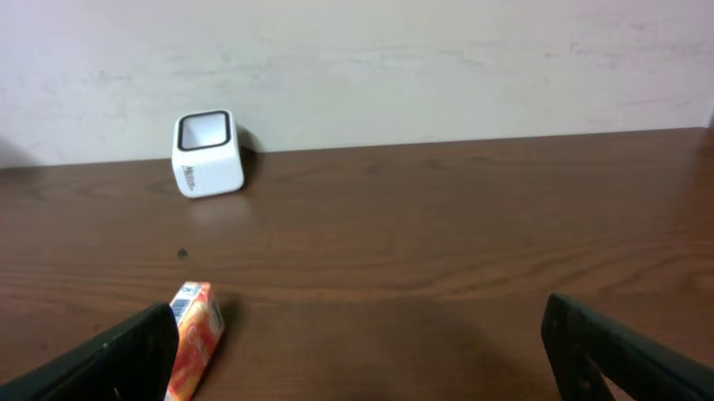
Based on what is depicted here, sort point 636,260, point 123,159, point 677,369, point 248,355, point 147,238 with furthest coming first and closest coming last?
point 123,159 → point 147,238 → point 636,260 → point 248,355 → point 677,369

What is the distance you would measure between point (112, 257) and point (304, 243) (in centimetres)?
21.5

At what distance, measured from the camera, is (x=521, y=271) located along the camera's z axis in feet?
1.071

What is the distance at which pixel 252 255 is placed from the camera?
0.380 m

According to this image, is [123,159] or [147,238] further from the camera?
[123,159]

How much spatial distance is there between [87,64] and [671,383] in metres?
0.702

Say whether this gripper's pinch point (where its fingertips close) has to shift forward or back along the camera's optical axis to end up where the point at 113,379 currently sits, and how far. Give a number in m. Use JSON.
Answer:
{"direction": "back", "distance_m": 0.027}

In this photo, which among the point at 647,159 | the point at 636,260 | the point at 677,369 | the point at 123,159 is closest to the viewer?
the point at 677,369

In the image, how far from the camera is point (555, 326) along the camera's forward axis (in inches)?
3.66

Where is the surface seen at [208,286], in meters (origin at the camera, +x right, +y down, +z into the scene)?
(-0.109, 0.066, 0.270)

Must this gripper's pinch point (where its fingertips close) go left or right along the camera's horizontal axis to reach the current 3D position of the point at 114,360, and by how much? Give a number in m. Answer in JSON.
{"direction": "left", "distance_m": 0.045}

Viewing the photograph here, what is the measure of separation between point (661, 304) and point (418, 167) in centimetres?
30.7

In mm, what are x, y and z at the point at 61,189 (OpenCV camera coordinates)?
(-450, -14, 553)

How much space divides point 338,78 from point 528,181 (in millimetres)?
302

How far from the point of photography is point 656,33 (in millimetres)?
493

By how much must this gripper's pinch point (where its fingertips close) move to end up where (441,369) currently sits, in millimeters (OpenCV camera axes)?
(61, 85, 157)

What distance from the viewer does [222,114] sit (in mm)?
522

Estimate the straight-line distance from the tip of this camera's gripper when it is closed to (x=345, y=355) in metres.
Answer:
0.192

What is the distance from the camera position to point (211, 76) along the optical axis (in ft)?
1.784

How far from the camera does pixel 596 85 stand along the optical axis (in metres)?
0.532

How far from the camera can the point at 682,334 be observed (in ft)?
0.856

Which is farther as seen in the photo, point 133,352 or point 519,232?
point 519,232

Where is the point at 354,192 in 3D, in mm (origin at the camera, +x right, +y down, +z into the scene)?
(1, -9, 474)

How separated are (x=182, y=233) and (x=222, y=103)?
0.237 m

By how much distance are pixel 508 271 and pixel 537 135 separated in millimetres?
336

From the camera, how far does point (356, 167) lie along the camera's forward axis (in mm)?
535

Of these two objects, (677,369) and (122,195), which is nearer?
(677,369)
